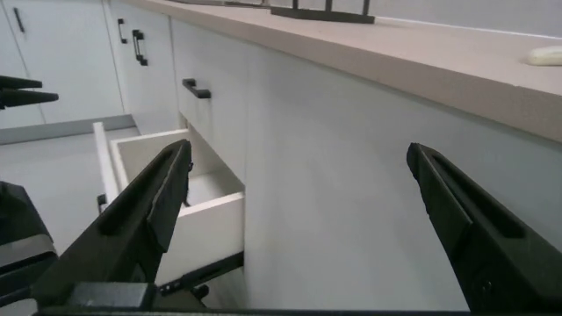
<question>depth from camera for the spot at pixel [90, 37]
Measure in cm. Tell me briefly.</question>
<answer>It's about 150 cm away.</answer>
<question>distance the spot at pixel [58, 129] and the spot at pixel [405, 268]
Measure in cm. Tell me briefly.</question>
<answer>196 cm or so.</answer>
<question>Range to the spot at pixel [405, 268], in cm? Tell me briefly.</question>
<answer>23 cm.</answer>
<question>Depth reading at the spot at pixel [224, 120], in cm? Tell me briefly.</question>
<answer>Maybe 47 cm.</answer>
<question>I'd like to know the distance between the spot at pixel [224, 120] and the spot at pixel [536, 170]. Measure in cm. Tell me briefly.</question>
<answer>Straight line: 40 cm.</answer>
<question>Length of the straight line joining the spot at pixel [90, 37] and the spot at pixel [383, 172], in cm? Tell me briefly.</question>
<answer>Somewhere around 178 cm.</answer>
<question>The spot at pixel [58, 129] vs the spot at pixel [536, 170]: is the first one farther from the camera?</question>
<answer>Yep.</answer>
